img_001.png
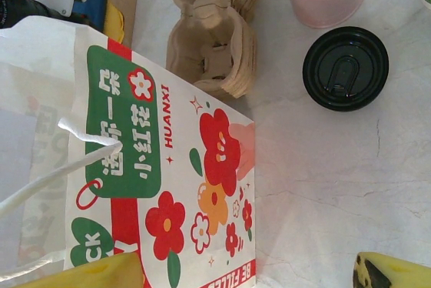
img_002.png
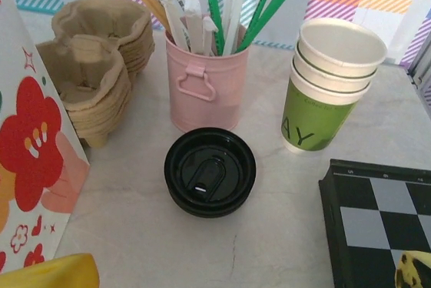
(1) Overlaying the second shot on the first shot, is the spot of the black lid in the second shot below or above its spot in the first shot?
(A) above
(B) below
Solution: B
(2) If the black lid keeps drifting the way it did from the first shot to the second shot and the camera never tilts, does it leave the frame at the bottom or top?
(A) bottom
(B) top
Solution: A
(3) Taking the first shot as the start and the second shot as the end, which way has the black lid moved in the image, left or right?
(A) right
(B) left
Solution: B
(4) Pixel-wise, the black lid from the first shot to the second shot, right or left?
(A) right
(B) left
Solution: B
